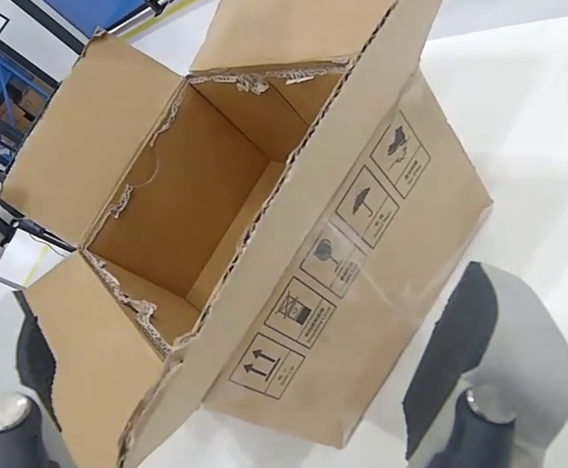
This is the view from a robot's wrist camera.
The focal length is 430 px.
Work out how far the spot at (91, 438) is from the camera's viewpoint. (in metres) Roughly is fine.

Around 0.25 m

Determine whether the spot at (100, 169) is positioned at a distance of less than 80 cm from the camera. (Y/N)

Y

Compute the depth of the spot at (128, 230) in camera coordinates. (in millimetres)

Around 461 mm

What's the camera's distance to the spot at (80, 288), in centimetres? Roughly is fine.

Around 38 cm

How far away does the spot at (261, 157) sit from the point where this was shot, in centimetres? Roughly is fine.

Around 53 cm

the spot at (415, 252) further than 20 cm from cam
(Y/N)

Y

